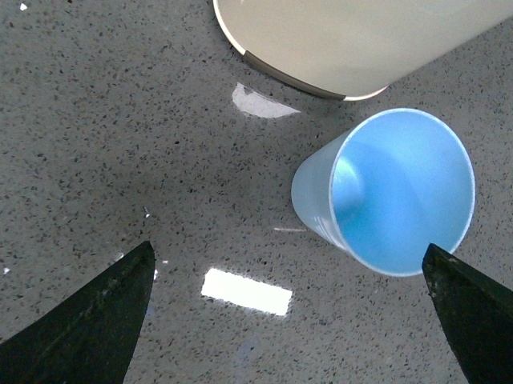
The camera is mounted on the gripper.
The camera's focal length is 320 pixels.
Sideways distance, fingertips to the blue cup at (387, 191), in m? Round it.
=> 0.07 m to the right
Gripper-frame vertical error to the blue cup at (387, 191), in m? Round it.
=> 0.03 m down
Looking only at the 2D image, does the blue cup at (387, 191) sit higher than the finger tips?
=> yes
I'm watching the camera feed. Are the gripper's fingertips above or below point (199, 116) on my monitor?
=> below
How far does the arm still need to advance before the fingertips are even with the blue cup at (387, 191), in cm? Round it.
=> 10 cm
